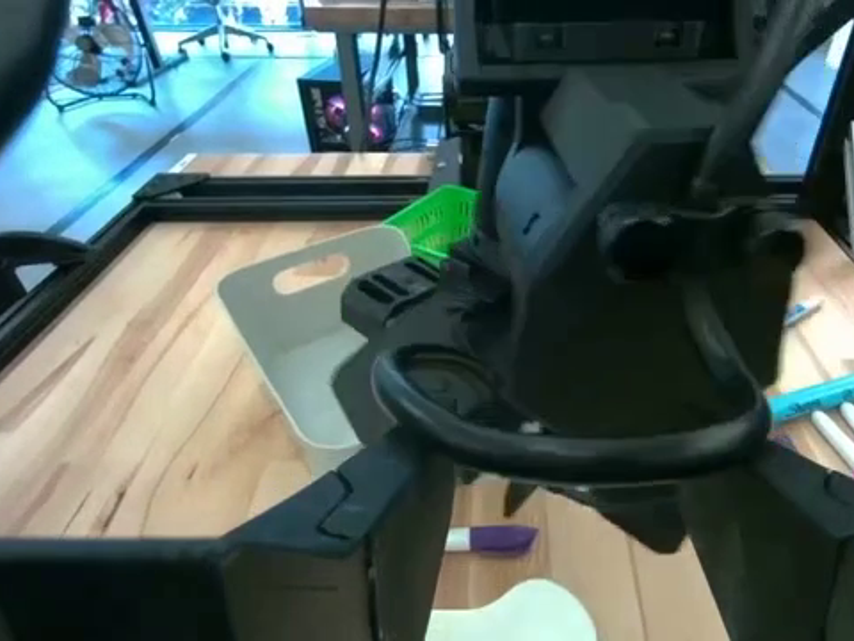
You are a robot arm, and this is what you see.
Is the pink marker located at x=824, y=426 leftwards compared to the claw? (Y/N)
N
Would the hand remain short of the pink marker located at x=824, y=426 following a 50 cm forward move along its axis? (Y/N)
N
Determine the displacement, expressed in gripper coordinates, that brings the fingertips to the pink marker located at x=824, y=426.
right: 19.5 cm, down: 13.6 cm, forward: 23.9 cm
